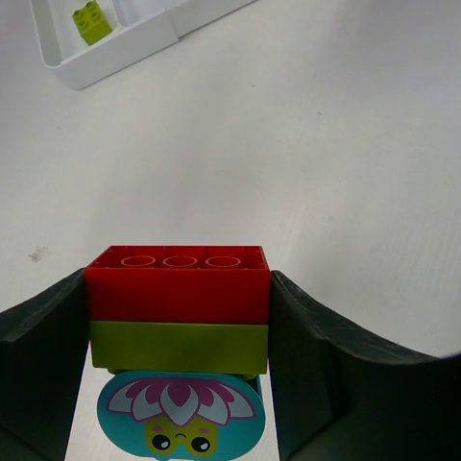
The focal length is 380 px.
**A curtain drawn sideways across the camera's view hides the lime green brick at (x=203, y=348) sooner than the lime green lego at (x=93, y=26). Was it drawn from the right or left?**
right

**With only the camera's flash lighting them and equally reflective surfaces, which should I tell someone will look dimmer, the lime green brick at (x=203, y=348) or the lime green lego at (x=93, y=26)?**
the lime green lego

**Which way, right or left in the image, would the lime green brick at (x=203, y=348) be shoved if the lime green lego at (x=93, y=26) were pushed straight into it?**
right

